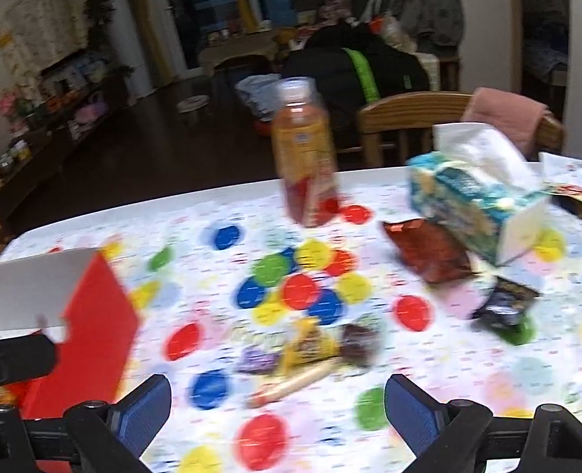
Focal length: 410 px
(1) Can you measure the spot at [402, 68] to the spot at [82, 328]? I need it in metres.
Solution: About 1.753 m
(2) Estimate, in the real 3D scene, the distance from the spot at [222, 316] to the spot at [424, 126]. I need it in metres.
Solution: About 0.629 m
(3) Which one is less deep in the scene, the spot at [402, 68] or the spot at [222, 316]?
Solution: The spot at [222, 316]
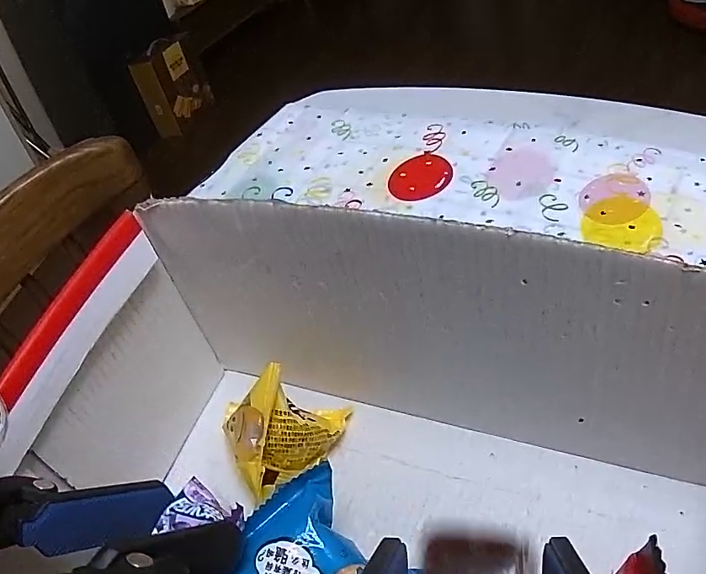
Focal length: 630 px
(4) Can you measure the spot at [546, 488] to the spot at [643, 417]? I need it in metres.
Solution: About 0.053 m
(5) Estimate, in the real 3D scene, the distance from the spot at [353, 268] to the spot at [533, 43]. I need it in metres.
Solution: About 2.094 m
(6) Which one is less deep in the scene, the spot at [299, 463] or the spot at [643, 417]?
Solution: The spot at [643, 417]
